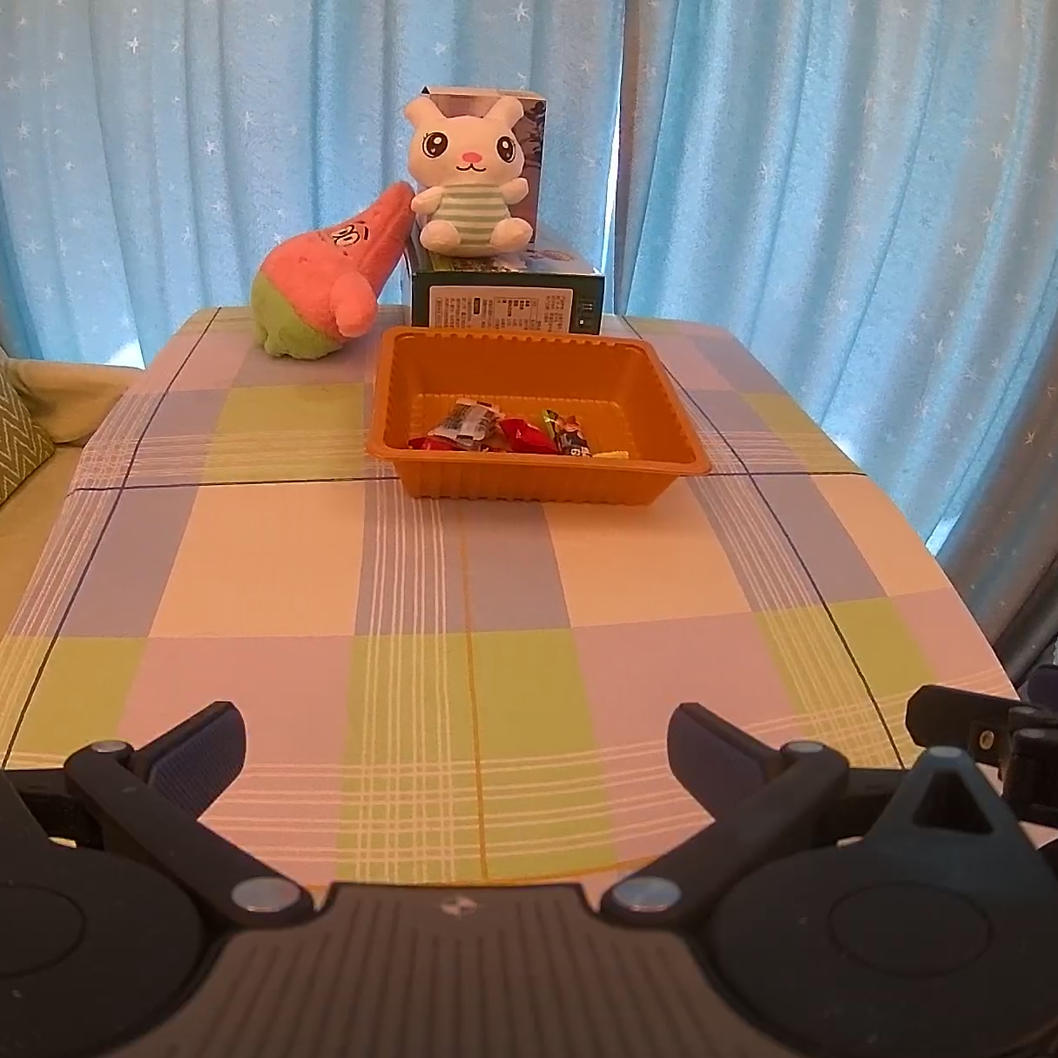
How wide should I open the fingers to get around the orange tray? No need to be exact. around 27cm
How much distance separates the camera from the white bunny plush at [469, 179]? No need to be exact. around 58cm
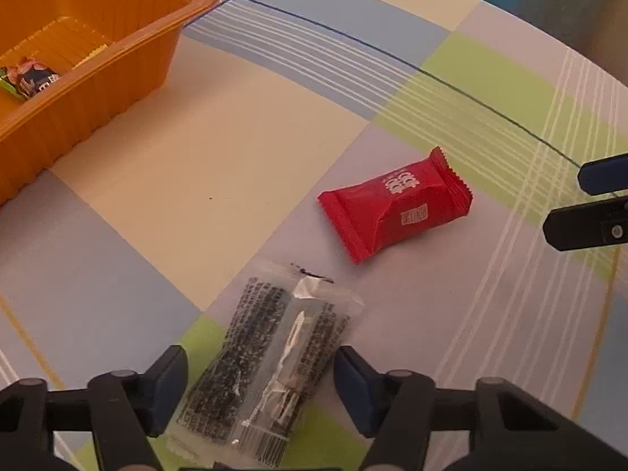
How wide should I open the fingers to get around the red snack packet? No need to be exact. around 3cm
How much distance separates the camera from the red snack packet? No need to be exact. around 17cm
